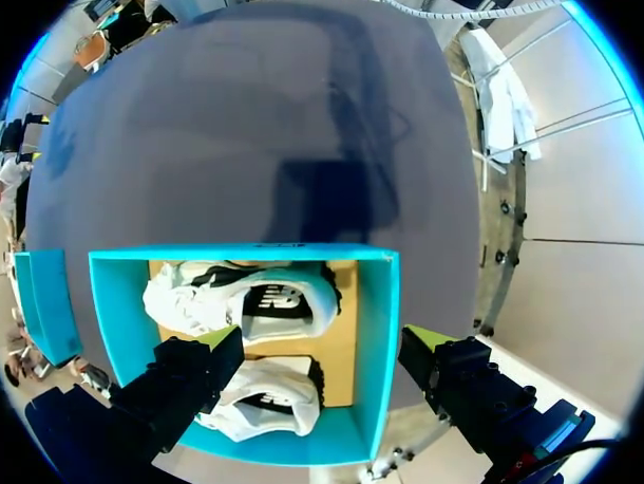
Input: hey which is further back, the spot at (343, 235) or the spot at (514, 273)
Output: the spot at (514, 273)
Input: Determine whether the spot at (276, 324) is positioned at a distance of less than 20 cm from the camera.
Output: no
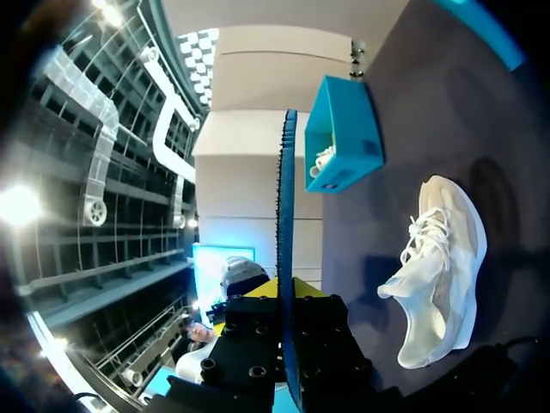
Input: hey which is further back, the spot at (313, 165) or the spot at (316, 210)
Output: the spot at (316, 210)
Input: Determine whether the spot at (132, 195) is positioned at a distance of less than 200 cm from the camera.
Output: no
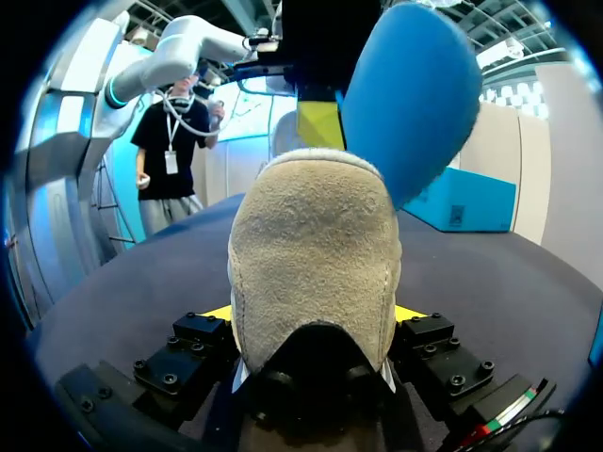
Input: hey which is further back, the spot at (453, 161) or the spot at (366, 333)
Output: the spot at (453, 161)
Input: Determine whether the spot at (372, 227) is positioned at a distance of less than 10 cm from the camera.
Output: yes
